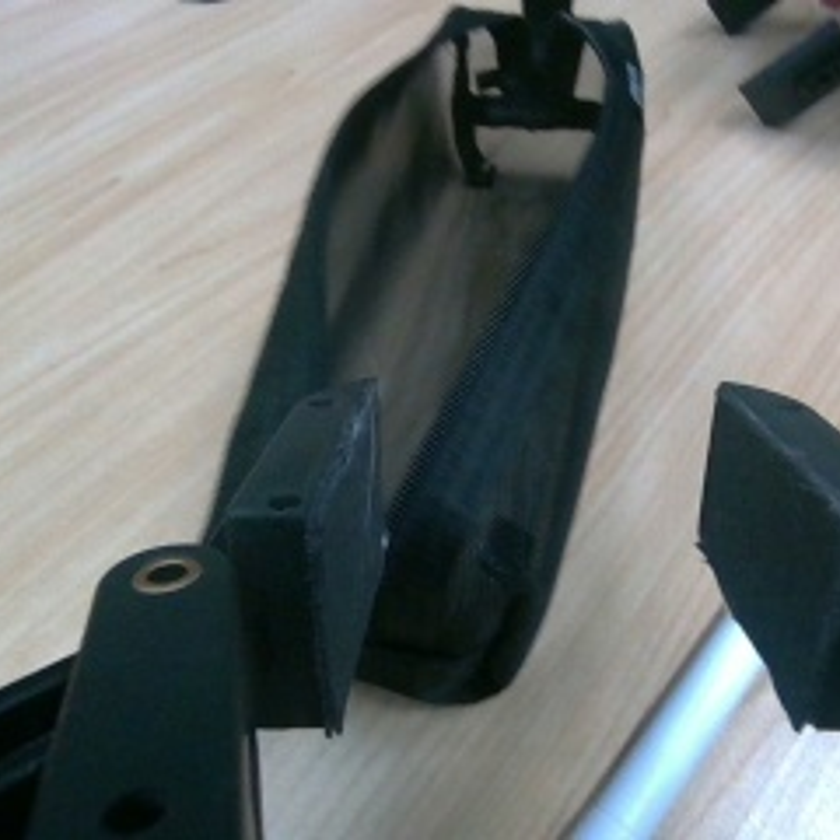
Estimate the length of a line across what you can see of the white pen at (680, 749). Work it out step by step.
True size ≈ 1.4 cm
Opposite edges: (645, 725), (702, 765)
Apparent size = √((702 − 645)² + (765 − 725)²) = 70 px
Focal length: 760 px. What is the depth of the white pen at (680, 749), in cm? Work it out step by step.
Depth = focal length × true size ÷ apparent size = 760 × 1.4 ÷ 70 = 15.2 cm
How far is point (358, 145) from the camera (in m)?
0.186
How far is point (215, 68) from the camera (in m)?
0.349
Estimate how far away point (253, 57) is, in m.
0.354
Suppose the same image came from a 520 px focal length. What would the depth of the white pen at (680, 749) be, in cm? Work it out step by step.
Depth = focal length × true size ÷ apparent size = 520 × 1.4 ÷ 70 = 10.4 cm
